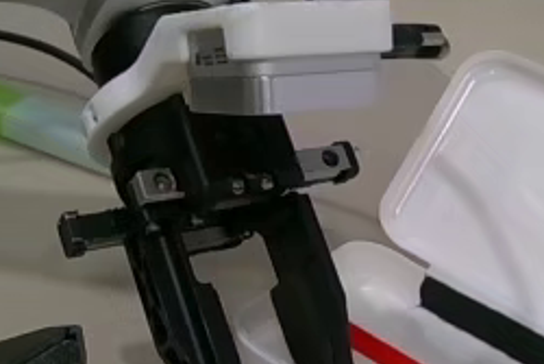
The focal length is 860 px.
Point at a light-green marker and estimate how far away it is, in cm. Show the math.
Pixel: (11, 112)
Endpoints: (19, 144), (38, 88)
Span in the image = sqrt((38 - 19)^2 + (144 - 88)^2) = 59 px
Actual span ≈ 2.7 cm
Depth = focal length * actual span / span in the image = 860 * 2.7 / 59 = 39.4 cm
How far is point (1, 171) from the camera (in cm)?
36.1
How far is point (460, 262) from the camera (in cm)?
31.1
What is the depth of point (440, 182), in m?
0.317
